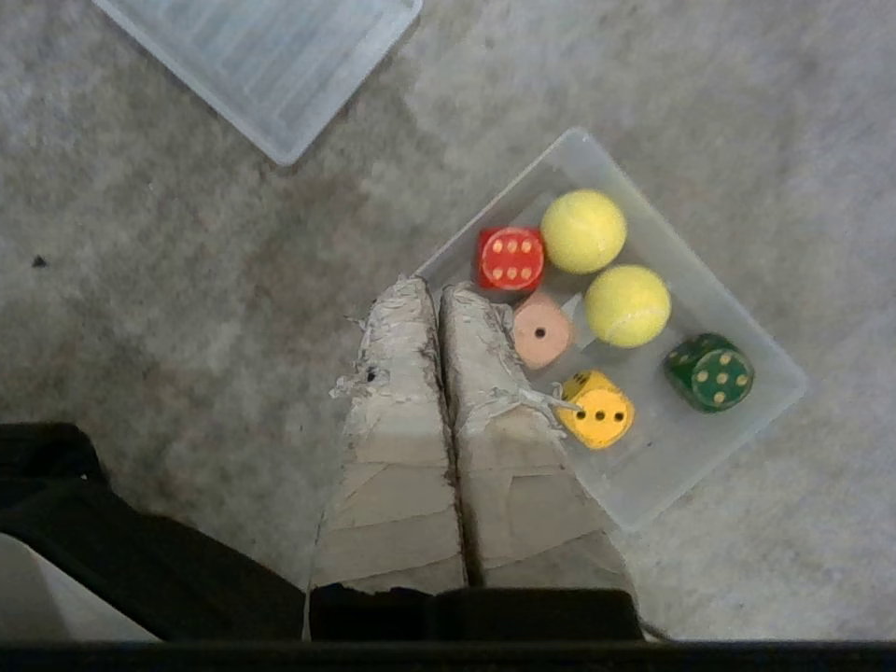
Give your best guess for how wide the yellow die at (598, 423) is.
I'd estimate 6.0 cm.
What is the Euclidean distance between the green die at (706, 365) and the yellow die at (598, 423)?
My estimate is 9.3 cm.
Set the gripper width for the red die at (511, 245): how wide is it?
Something like 4.9 cm.
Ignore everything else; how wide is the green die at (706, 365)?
It measures about 6.1 cm.
